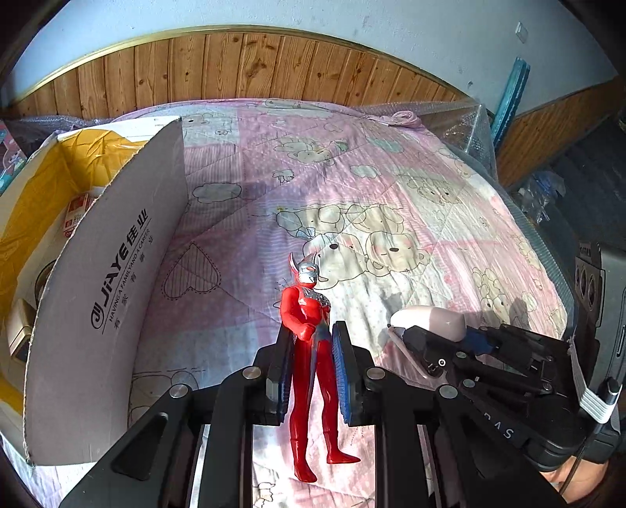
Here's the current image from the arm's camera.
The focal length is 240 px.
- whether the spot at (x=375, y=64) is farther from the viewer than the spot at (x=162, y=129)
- Yes
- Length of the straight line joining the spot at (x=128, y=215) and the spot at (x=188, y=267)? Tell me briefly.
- It's about 99 millimeters.
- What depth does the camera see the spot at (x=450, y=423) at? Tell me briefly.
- The camera is 50 millimeters from the spot at (x=450, y=423).
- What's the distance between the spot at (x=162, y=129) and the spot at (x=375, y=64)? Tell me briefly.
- They're about 655 millimeters apart.
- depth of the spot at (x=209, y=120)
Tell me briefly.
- The depth is 434 millimeters.
